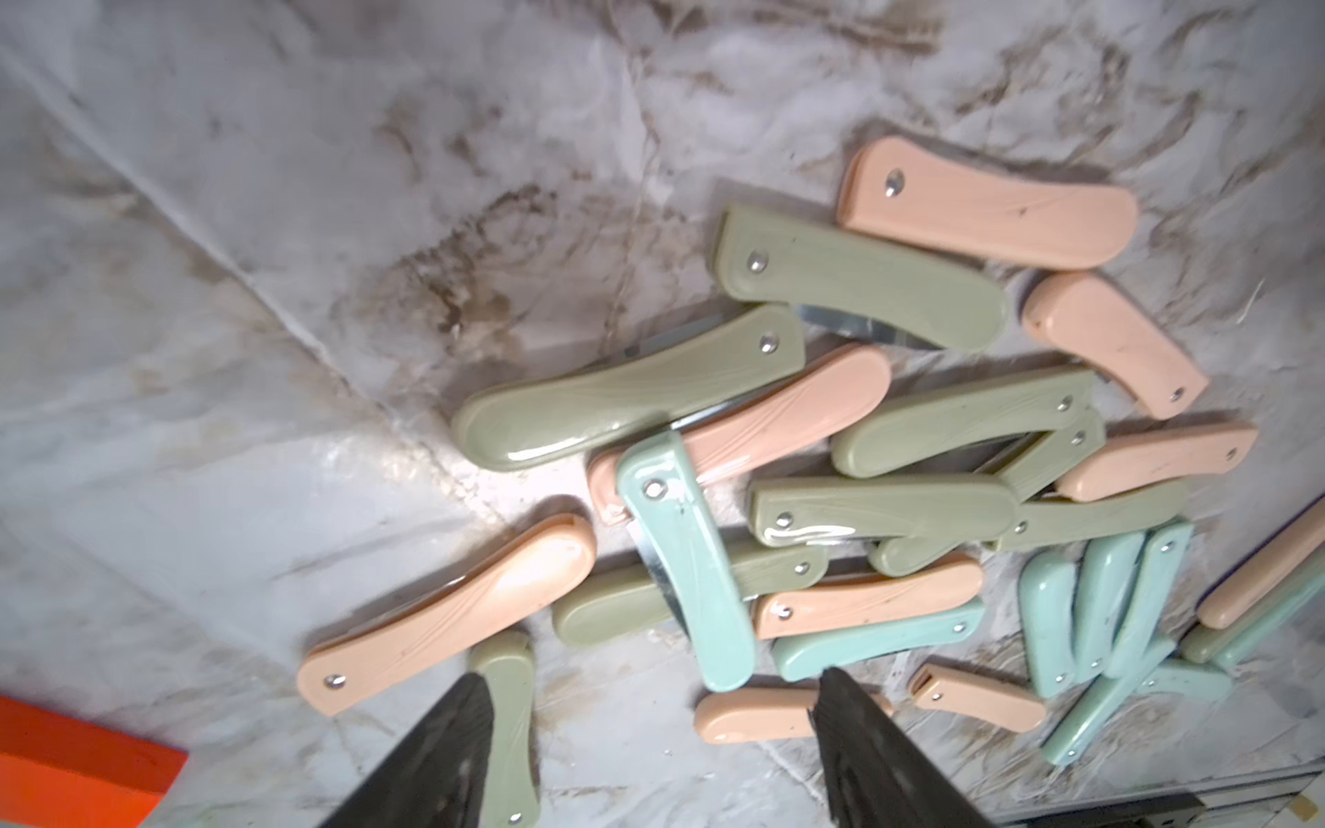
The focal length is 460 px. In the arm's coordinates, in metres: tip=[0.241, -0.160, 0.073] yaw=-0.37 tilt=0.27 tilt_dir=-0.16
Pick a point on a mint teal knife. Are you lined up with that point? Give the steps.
Mint teal knife: pixel (678, 541)
Where the gripper would land: (605, 522)
Offset right in the image ≈ 0.019 m
Offset up in the image ≈ 0.002 m
Image right, in the arm's axes = (cos(yaw), sin(yaw)) = (cos(-0.37), sin(-0.37)) = (0.932, -0.362)
Image up, in the arm's axes = (-sin(yaw), cos(yaw)) = (0.362, 0.932)
Move = offset right × image right + offset up × image up = 0.019 × (0.932, -0.362) + 0.002 × (0.362, 0.932) = (0.018, -0.005) m
Target = tip + move = (0.241, -0.160) + (0.018, -0.005) = (0.259, -0.165) m
Distance to move = √(0.018² + (-0.005)²) = 0.019 m
Lined up (within 0.02 m)? 0.019 < 0.02, so yes
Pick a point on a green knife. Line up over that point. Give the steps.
Green knife: pixel (526, 424)
Where the gripper would land: (605, 522)
Offset right in the image ≈ -0.020 m
Offset up in the image ≈ 0.037 m
Image right, in the arm's axes = (cos(yaw), sin(yaw)) = (cos(-0.37), sin(-0.37)) = (0.932, -0.362)
Image up, in the arm's axes = (-sin(yaw), cos(yaw)) = (0.362, 0.932)
Move = offset right × image right + offset up × image up = -0.020 × (0.932, -0.362) + 0.037 × (0.362, 0.932) = (-0.005, 0.042) m
Target = tip + move = (0.241, -0.160) + (-0.005, 0.042) = (0.236, -0.118) m
Distance to move = √((-0.005)² + 0.042²) = 0.042 m
Lined up before moving (within 0.02 m)? 0.042 ≥ 0.02, so no
